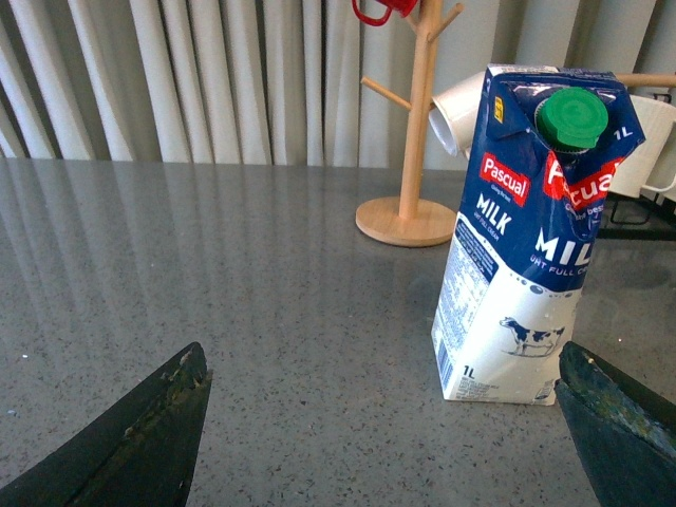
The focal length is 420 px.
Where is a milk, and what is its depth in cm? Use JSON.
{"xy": [529, 231], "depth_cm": 20.9}
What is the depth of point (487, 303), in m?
0.240
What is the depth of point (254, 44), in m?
0.619
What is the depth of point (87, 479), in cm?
6.0
